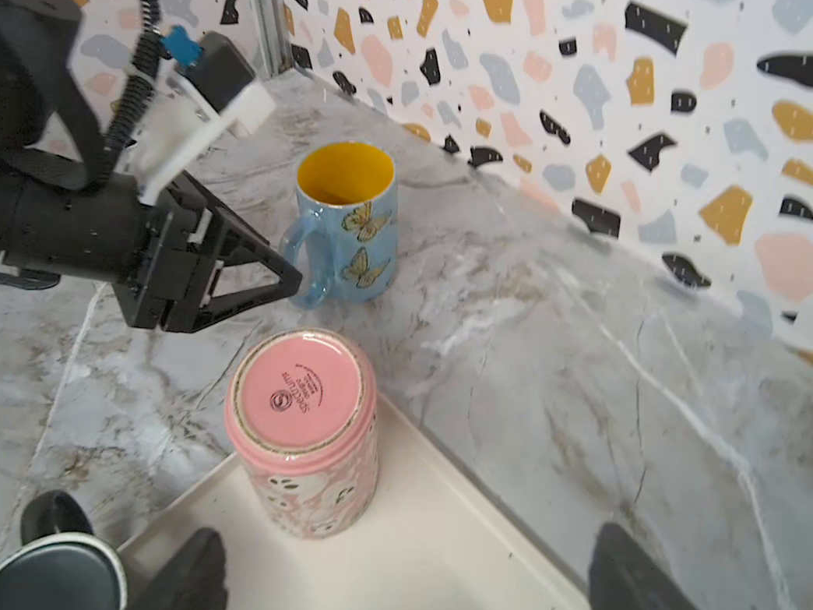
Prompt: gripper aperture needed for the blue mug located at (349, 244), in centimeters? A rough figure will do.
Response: 8

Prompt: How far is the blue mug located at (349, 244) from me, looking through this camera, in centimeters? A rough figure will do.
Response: 43

